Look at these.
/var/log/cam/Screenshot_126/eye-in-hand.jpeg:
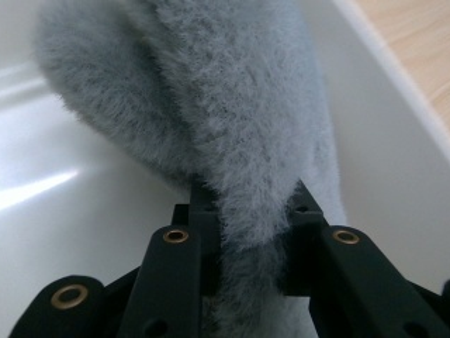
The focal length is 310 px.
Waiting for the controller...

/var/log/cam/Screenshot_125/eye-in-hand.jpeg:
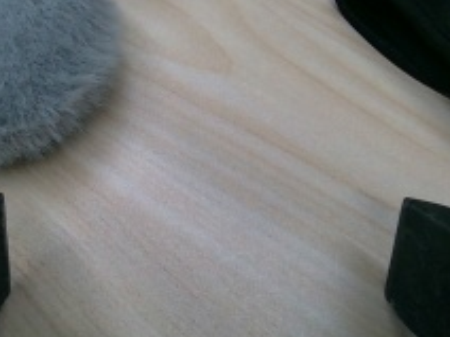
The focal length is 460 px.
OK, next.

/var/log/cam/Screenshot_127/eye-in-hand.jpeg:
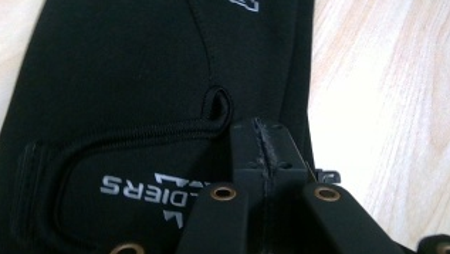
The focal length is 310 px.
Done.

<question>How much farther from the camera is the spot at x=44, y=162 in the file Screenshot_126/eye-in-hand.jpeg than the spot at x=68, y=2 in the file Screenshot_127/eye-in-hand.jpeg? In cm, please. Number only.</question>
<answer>5.0</answer>
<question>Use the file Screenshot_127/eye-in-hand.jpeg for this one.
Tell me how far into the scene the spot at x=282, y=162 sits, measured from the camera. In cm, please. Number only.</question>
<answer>8.1</answer>
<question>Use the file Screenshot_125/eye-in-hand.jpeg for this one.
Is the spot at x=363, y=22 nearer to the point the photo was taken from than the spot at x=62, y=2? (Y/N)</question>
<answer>N</answer>
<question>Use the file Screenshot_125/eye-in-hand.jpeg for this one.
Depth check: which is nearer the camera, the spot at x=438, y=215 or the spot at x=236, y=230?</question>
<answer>spot at x=438, y=215</answer>
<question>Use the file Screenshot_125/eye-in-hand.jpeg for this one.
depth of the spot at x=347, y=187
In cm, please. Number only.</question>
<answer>12.1</answer>
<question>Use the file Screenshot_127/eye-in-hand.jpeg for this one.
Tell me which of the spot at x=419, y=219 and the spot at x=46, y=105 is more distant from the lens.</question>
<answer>spot at x=419, y=219</answer>
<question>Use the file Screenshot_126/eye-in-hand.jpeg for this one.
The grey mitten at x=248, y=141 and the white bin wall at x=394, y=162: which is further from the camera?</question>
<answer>white bin wall</answer>
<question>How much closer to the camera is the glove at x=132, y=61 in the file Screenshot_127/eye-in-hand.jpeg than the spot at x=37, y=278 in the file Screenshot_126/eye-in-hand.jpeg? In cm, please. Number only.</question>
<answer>3.9</answer>
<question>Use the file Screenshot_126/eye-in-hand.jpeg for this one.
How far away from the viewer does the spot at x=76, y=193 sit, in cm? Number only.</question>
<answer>16.1</answer>
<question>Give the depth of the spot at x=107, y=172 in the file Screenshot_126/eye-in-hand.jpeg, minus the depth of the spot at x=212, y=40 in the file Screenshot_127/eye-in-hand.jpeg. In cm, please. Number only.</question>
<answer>5.1</answer>
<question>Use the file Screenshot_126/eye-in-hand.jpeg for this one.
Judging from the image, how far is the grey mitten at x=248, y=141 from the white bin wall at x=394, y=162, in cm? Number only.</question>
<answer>20.8</answer>
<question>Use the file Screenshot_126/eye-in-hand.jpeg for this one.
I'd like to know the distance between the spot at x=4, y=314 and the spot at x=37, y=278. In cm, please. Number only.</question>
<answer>1.9</answer>
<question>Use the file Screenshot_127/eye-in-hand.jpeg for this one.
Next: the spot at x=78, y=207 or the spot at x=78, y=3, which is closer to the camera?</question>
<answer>spot at x=78, y=207</answer>
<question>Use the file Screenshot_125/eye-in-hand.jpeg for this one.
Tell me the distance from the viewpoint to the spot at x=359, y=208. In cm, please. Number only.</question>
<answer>11.9</answer>
